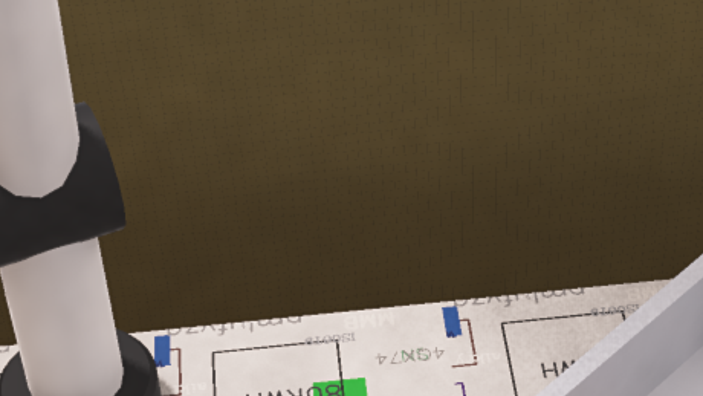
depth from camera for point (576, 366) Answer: 3.7 feet
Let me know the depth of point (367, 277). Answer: 4.7 feet
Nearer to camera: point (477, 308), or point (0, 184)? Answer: point (0, 184)
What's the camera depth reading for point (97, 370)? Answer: 3.8 feet
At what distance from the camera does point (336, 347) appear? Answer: 4.1 feet
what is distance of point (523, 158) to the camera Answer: 4.5 feet
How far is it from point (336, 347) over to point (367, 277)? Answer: 0.6 feet
